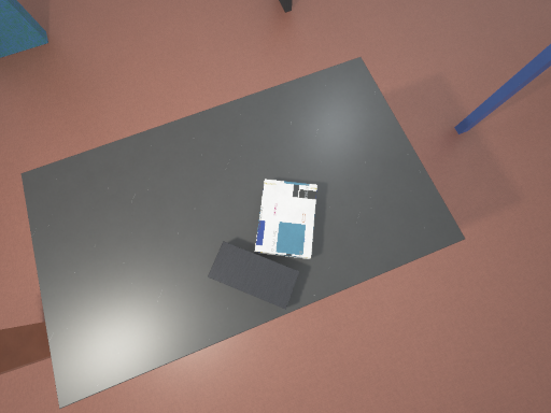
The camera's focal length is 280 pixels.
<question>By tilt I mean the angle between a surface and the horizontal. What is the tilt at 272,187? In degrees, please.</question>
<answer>0</answer>
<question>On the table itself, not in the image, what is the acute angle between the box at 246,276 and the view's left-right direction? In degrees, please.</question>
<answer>21</answer>
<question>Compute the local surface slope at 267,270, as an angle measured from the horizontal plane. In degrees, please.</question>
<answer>0</answer>
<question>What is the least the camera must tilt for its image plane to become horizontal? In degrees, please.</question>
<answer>15</answer>
